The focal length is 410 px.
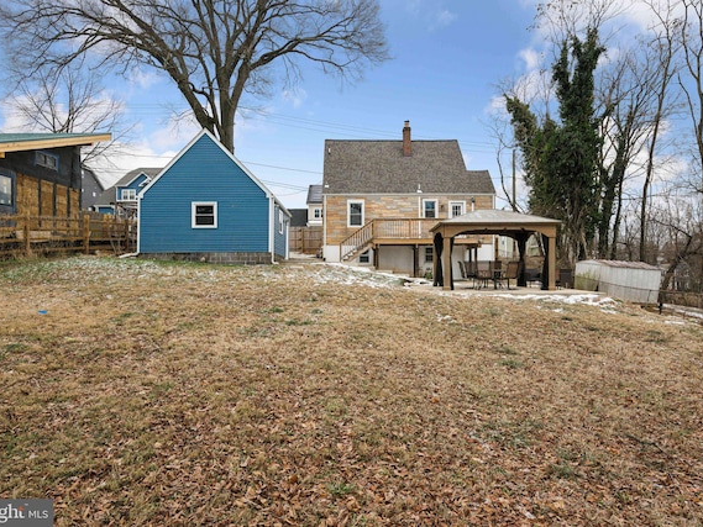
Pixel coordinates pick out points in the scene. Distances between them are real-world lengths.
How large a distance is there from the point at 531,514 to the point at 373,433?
1.48 m

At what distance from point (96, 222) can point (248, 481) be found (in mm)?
17341

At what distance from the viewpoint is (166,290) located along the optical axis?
1011 cm

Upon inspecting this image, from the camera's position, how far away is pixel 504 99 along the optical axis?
973 inches

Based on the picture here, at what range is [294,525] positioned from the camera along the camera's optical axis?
9.31 ft

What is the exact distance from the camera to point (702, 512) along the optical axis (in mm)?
3053

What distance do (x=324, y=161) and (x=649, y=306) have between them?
16.9 metres

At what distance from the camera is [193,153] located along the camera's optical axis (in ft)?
53.0

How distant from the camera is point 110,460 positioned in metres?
3.43

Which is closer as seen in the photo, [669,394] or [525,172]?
[669,394]

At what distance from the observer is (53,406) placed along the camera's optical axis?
4231 mm

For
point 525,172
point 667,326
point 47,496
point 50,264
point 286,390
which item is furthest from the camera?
point 525,172

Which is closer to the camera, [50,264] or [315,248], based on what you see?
[50,264]

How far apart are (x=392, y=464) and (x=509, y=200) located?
29020 millimetres

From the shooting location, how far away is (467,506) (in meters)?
3.05

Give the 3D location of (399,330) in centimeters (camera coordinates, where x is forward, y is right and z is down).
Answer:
(757, 90, 124)

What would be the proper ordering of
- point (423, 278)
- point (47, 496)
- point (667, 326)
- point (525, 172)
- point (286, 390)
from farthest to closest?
point (525, 172) > point (423, 278) > point (667, 326) > point (286, 390) > point (47, 496)

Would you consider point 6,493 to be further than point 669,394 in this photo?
No

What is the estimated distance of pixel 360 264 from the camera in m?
20.9

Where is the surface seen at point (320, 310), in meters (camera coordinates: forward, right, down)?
(8.77, -0.65, 1.00)

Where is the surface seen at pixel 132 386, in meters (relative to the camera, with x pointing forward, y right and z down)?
(4.70, -2.46, 1.40)

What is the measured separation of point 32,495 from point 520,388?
502 cm

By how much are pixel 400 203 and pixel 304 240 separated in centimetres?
936
